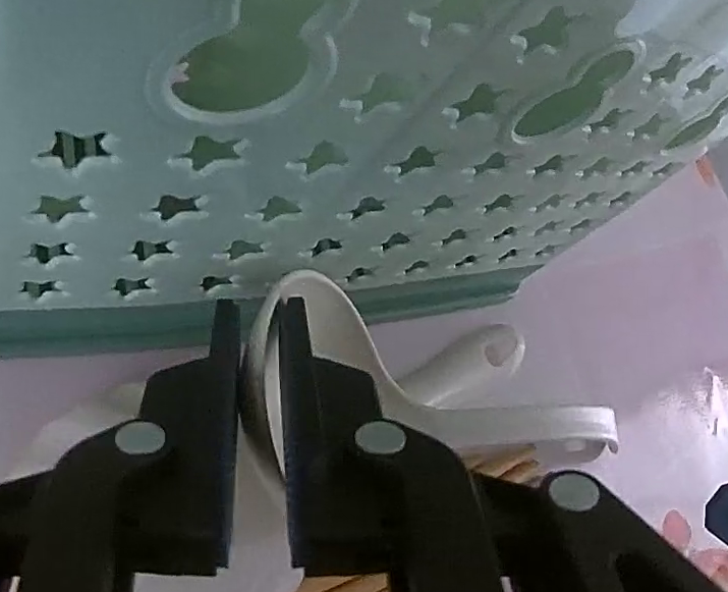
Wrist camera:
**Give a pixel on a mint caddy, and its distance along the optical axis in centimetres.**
column 310, row 6, 5.3 cm

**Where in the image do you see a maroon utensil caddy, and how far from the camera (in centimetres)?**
I don't see a maroon utensil caddy.

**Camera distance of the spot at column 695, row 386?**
In camera coordinates, the spot at column 695, row 386 has a depth of 27.7 cm.

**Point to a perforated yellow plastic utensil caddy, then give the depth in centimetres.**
No perforated yellow plastic utensil caddy in view, so I can't say.

